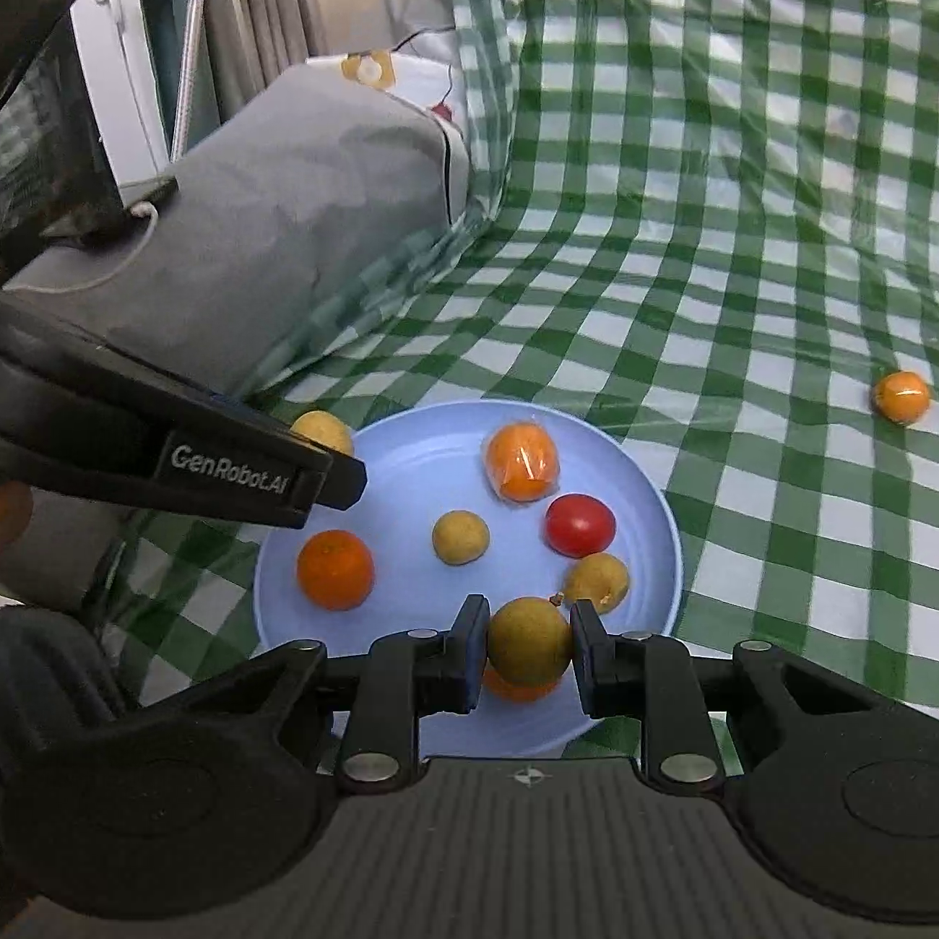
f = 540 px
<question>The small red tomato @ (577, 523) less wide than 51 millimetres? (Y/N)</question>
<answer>Y</answer>
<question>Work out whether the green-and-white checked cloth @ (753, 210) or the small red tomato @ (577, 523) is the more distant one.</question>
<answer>green-and-white checked cloth</answer>
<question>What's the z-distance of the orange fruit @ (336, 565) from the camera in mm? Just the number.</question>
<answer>228</answer>
